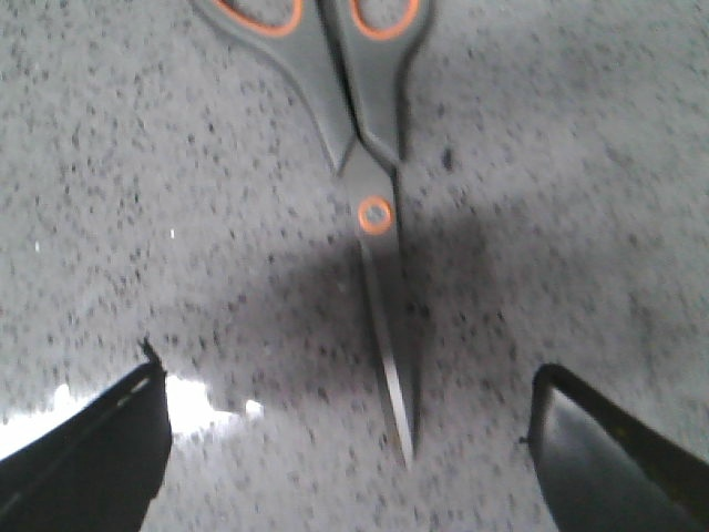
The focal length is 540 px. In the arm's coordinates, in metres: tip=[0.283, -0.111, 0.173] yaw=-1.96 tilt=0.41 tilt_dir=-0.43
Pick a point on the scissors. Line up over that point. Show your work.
Scissors: pixel (343, 65)
Going straight down, the gripper lands at: (356, 359)
Gap right in the image ≈ -0.001 m
Gap up in the image ≈ 0.097 m
Image right, in the arm's axes = (cos(yaw), sin(yaw)) = (cos(-1.96), sin(-1.96)) = (-0.379, -0.925)
Image up, in the arm's axes = (-sin(yaw), cos(yaw)) = (0.925, -0.379)
Move = gap right × image right + gap up × image up = -0.001 × (-0.379, -0.925) + 0.097 × (0.925, -0.379) = (0.090, -0.036) m
New position = tip + move = (0.283, -0.111) + (0.090, -0.036) = (0.373, -0.147) m
Length of the move = √(0.090² + (-0.036)²) = 0.097 m
Lined up before moving (within 0.02 m)? 0.097 ≥ 0.02, so no
